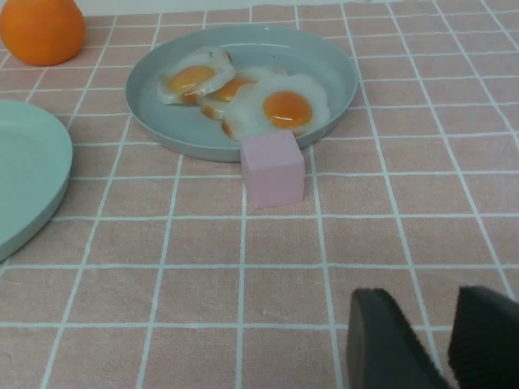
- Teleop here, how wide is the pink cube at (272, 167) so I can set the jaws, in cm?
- 3.8 cm.
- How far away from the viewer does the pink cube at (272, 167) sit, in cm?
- 29.9 cm.
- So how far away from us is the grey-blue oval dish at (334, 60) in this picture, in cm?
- 42.5 cm.
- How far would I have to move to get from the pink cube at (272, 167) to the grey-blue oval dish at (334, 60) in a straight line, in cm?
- 17.4 cm.
